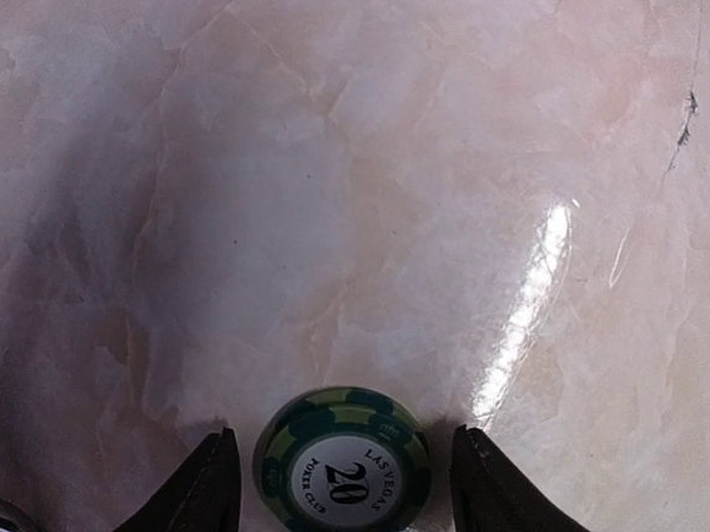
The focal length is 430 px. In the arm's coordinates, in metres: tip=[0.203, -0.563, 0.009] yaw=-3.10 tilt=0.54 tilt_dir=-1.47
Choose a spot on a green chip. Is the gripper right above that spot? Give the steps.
Green chip: at (346, 465)
Going straight down, the gripper lands at: (343, 452)
Offset right in the picture ≈ 0.001 m
Offset up in the picture ≈ -0.001 m
Picture right, in the arm's axes = (cos(yaw), sin(yaw)) = (cos(-3.10), sin(-3.10)) = (-0.999, -0.042)
Picture up, in the arm's axes = (-sin(yaw), cos(yaw)) = (0.042, -0.999)
Move = offset right × picture right + offset up × picture up = 0.001 × (-0.999, -0.042) + (-0.001) × (0.042, -0.999) = (-0.001, 0.001) m
Target = tip + move = (0.203, -0.563) + (-0.001, 0.001) = (0.202, -0.562) m
Distance to move = √((-0.001)² + 0.001²) = 0.001 m
Lined up (within 0.02 m)? 0.001 < 0.02, so yes
